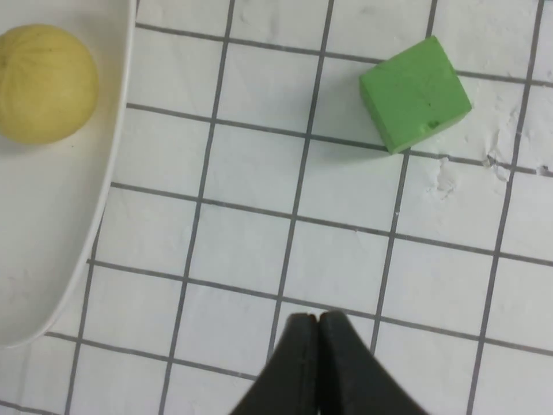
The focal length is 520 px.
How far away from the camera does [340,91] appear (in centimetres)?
25.7

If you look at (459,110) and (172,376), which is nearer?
(459,110)

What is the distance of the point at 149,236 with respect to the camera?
0.883 ft

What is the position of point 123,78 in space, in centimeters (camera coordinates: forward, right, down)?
(25.3, -7.3, -6.1)

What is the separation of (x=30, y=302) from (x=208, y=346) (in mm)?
93

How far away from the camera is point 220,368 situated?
262 mm

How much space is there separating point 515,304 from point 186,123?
18.3cm

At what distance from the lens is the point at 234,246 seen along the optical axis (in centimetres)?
26.2

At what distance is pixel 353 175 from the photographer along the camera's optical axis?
25.4 cm

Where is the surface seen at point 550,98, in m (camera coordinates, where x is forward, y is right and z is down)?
(0.241, 0.128, -0.051)

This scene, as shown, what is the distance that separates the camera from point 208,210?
0.870ft

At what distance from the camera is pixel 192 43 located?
270 mm

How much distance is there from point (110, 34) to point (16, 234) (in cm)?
11.2

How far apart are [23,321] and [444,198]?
0.22 metres

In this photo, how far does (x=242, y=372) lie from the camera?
0.853ft
